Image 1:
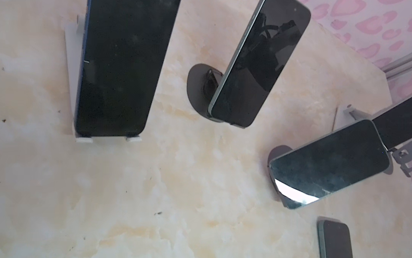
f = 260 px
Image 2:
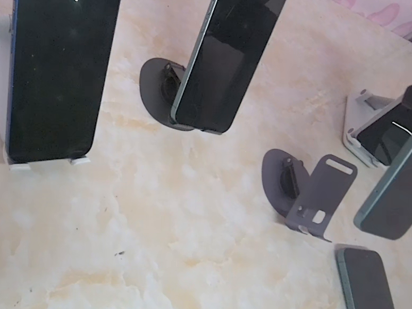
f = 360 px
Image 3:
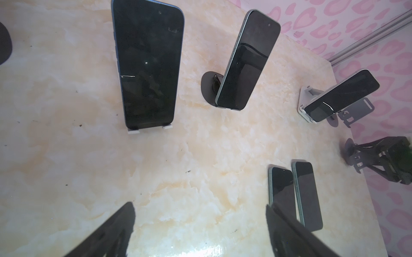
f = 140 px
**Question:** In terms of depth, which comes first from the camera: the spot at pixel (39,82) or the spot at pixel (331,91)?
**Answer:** spot at pixel (39,82)

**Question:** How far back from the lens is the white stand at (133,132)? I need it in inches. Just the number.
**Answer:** 8.2

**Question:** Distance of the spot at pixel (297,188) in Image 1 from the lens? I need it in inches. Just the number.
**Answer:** 14.5

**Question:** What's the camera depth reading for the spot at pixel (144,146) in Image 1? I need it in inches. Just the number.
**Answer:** 11.4

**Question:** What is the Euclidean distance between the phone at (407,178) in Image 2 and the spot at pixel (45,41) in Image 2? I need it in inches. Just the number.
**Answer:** 12.4

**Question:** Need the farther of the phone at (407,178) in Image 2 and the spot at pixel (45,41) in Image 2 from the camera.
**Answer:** phone at (407,178) in Image 2

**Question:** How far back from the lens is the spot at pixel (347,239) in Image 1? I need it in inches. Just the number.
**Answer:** 17.3

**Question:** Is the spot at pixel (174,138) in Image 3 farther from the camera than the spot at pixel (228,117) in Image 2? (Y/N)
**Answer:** N

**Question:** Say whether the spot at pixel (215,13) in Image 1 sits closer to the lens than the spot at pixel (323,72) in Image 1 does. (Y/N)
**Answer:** Y

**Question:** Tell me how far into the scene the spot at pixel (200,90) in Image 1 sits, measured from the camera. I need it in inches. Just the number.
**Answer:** 14.3

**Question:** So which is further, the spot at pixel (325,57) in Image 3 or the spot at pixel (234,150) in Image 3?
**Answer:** spot at pixel (325,57) in Image 3

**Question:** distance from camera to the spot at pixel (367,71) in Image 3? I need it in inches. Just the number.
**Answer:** 13.0

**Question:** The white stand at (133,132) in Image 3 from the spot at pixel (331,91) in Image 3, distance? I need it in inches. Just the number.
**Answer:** 18.8

